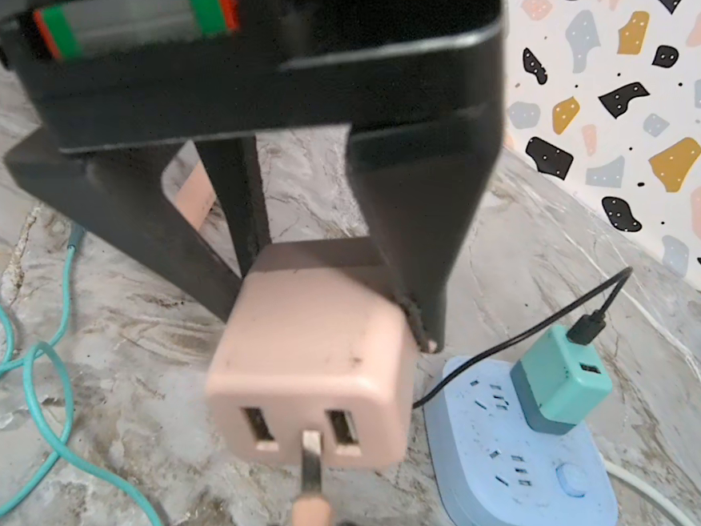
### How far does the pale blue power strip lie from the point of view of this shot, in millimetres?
282 mm

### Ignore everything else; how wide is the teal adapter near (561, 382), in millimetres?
52 mm

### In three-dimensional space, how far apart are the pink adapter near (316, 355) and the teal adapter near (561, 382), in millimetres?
231 mm

